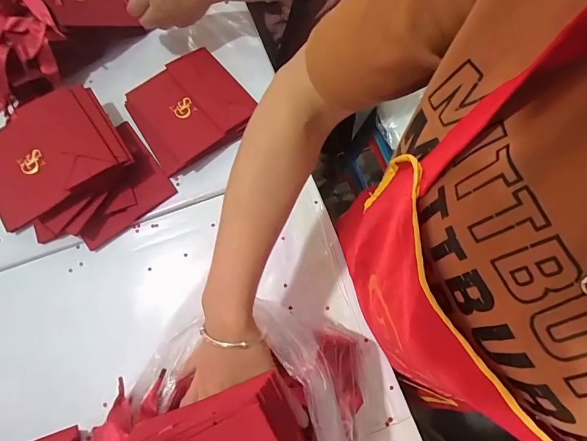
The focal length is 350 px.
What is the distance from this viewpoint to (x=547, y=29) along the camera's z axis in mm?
143

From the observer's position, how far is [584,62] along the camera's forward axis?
128 mm

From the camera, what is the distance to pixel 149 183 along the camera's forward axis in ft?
1.597

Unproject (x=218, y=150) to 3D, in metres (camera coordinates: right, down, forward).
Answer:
(-0.107, -0.100, 0.495)

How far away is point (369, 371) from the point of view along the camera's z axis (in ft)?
1.424

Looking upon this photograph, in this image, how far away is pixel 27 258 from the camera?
1.523ft

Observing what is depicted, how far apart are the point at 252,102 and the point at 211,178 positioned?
0.407ft

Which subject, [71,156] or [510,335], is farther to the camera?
[71,156]

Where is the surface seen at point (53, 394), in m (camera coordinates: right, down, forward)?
(-0.302, 0.219, 0.436)

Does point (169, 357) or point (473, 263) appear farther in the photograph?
point (169, 357)

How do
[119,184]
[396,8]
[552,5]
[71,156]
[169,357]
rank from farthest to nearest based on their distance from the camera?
[119,184]
[71,156]
[169,357]
[396,8]
[552,5]

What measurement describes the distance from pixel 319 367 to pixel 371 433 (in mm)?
207

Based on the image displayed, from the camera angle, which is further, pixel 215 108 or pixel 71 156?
pixel 215 108

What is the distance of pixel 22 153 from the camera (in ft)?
1.466

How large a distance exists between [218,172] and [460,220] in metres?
0.388

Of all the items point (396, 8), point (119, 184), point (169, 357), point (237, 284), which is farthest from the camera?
point (119, 184)

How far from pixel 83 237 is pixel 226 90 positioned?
0.283m

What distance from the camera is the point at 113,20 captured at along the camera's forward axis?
0.507 m

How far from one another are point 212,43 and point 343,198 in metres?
0.933

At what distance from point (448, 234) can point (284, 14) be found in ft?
2.000

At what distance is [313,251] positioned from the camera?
0.479 metres

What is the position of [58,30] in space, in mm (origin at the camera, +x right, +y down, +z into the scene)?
(-318, -258, 470)

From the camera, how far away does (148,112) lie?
1.615ft
